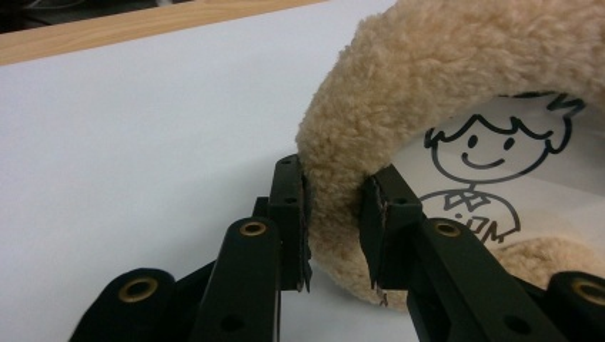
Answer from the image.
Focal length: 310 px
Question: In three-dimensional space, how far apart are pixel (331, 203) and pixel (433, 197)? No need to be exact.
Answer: 5 cm

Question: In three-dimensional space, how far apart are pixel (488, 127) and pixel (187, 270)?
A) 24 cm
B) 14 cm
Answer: B

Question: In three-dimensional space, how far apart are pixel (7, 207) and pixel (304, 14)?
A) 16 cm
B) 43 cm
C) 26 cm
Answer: C

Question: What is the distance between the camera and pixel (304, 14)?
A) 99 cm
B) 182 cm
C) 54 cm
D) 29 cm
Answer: D

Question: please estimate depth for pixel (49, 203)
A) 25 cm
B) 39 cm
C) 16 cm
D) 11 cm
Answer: C

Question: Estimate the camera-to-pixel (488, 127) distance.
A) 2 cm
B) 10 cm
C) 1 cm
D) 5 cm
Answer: B

